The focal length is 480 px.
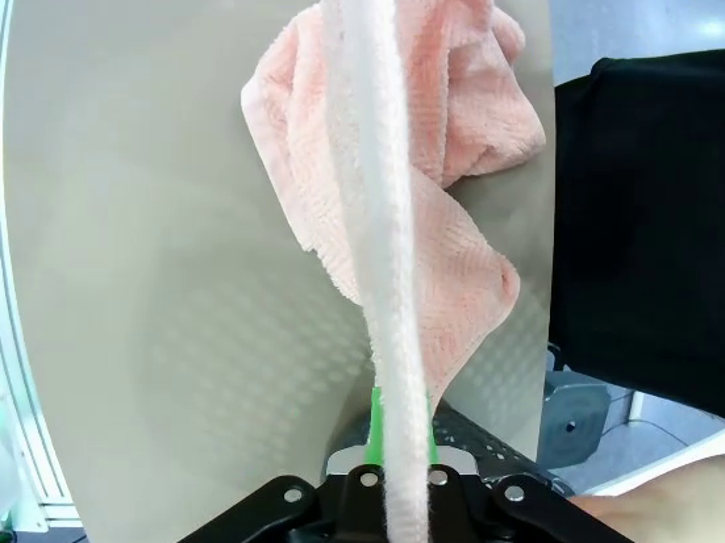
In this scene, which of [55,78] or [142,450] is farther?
[142,450]

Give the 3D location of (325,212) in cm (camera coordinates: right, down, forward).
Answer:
(-3.2, -5.1, 40.4)

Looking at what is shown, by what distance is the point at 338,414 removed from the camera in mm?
502

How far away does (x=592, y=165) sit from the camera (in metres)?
0.494

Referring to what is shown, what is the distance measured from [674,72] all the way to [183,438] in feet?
2.139

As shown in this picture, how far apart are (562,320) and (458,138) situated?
0.956 ft

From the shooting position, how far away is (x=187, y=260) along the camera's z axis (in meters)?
0.439

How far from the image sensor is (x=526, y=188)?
51.4 cm

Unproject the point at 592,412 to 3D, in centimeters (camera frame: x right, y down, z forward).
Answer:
(66.5, 40.2, 122.4)

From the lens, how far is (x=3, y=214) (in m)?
0.499

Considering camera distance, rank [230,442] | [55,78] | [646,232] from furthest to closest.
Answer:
[230,442], [646,232], [55,78]

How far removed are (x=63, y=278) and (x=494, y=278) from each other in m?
0.418

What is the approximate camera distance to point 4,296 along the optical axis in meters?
0.515

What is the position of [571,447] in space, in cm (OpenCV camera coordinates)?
(61.1, 51.2, 123.4)

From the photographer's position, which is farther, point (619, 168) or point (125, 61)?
point (619, 168)

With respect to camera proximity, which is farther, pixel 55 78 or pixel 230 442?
pixel 230 442

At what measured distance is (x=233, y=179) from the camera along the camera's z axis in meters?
0.436

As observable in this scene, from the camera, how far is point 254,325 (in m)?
0.465

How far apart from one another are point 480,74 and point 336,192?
0.596ft

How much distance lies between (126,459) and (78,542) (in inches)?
59.55

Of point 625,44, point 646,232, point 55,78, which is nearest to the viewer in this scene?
point 55,78

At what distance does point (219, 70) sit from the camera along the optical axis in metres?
0.415

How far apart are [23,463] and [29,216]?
16.54 inches
